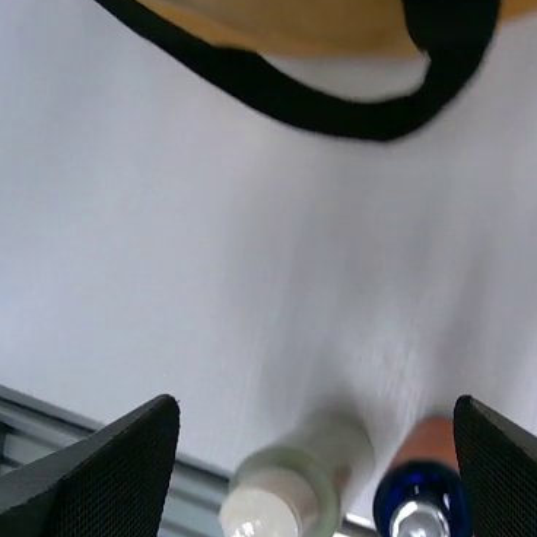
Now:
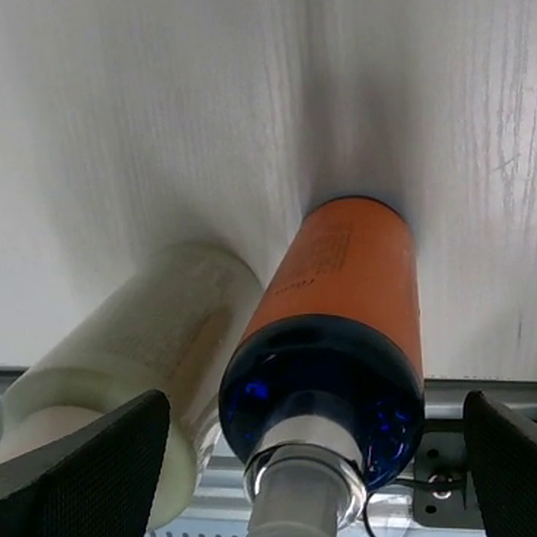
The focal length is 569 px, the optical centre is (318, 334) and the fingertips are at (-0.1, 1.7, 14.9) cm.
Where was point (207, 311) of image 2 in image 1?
[337, 464]
